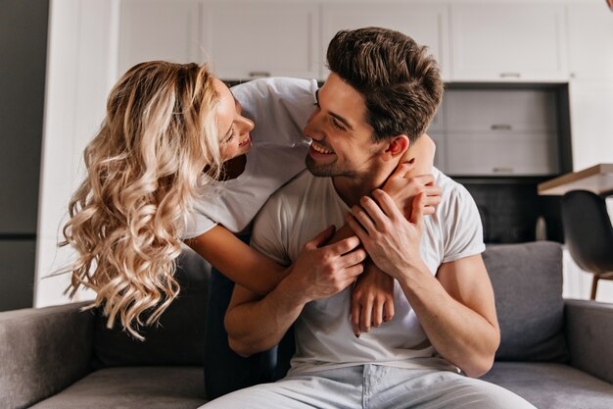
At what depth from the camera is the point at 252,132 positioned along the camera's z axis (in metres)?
1.51

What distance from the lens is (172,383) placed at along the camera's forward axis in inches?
65.7

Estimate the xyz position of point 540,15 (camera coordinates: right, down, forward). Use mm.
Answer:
(1809, -1464, 4566)

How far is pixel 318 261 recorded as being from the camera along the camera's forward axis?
124 cm

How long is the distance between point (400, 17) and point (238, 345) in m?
3.74

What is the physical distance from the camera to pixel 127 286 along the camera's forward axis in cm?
129

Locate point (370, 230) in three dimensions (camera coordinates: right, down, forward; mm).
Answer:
(137, 54, 1259)

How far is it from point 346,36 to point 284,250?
53 cm

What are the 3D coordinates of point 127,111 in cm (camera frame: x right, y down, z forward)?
(-37, -19, 122)

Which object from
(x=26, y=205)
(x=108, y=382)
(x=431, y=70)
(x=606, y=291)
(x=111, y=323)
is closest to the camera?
(x=111, y=323)

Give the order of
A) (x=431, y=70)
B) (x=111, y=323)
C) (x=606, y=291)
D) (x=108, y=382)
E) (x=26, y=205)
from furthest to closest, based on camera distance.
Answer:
(x=606, y=291) > (x=26, y=205) > (x=108, y=382) > (x=431, y=70) > (x=111, y=323)

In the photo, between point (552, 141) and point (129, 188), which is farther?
point (552, 141)

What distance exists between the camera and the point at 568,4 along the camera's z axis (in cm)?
456

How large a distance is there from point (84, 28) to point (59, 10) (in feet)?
1.60

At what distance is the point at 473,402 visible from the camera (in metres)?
1.12

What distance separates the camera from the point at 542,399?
1.43m

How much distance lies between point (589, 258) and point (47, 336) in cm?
219

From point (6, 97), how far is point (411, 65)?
1.68 metres

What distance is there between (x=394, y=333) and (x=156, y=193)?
614mm

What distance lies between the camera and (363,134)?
1356mm

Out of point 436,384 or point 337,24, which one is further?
point 337,24

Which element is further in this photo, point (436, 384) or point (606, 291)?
point (606, 291)

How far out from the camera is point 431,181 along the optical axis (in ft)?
4.42
